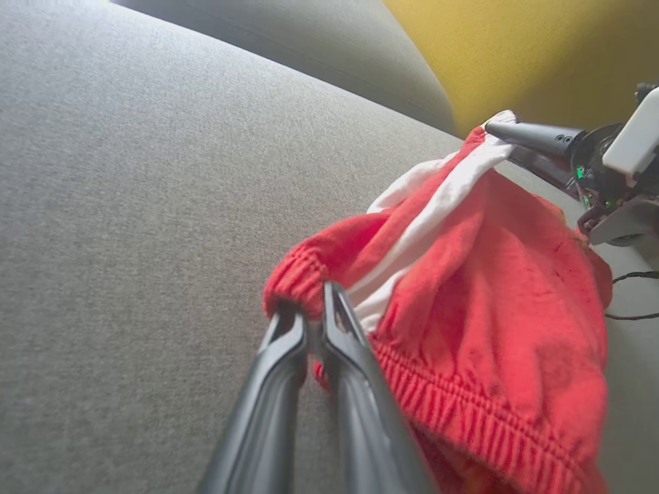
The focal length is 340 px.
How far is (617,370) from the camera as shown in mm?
262

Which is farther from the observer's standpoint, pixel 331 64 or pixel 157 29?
pixel 331 64

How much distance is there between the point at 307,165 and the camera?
8.09 inches

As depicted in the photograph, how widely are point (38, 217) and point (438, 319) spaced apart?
0.535 ft

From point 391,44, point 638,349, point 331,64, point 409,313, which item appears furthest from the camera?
point 391,44

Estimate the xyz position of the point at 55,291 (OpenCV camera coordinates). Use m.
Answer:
(-0.090, 0.015, 0.104)

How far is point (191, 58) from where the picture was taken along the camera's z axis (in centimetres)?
22.2

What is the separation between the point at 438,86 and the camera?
1.997ft

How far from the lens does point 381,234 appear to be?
0.161m

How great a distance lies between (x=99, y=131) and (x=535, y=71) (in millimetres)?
641

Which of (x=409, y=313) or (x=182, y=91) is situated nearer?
(x=409, y=313)

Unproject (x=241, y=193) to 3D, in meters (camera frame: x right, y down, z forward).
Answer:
(-0.045, -0.027, 0.166)

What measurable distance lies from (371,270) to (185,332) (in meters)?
0.080

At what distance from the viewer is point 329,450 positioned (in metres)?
0.120

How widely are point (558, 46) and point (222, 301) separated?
654 millimetres

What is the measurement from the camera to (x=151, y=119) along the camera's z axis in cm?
16.6

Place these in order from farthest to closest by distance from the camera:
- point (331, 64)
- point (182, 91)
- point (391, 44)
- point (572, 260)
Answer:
point (391, 44), point (331, 64), point (572, 260), point (182, 91)

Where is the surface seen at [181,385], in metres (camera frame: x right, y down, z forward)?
(-0.049, 0.046, 0.108)

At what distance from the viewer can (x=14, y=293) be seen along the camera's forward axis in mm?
98

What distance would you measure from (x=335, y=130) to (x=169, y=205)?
0.148 m

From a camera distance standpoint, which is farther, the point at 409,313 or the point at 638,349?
the point at 638,349

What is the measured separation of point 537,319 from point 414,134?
0.211m

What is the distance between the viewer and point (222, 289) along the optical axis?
0.435 ft
